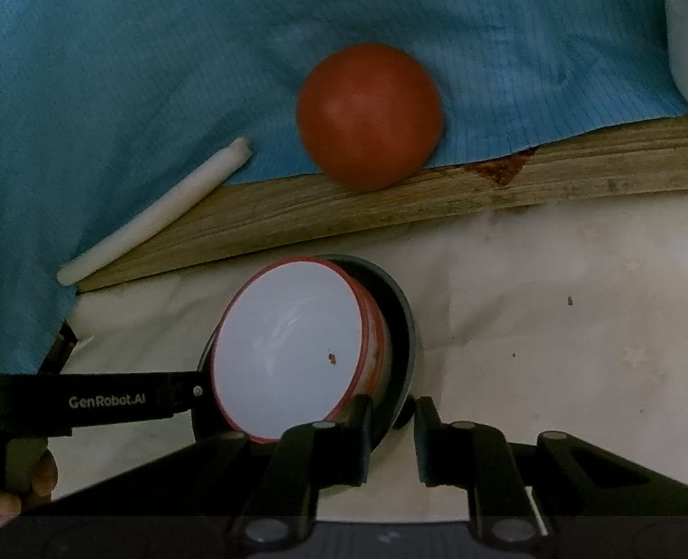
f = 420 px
deeper object, the spot at (x=266, y=185) vs the spot at (x=304, y=437):
The spot at (x=266, y=185).
the spot at (x=230, y=68) observed depth:
216 millimeters.
farthest of the spot at (x=92, y=349) and the spot at (x=578, y=285):
The spot at (x=92, y=349).
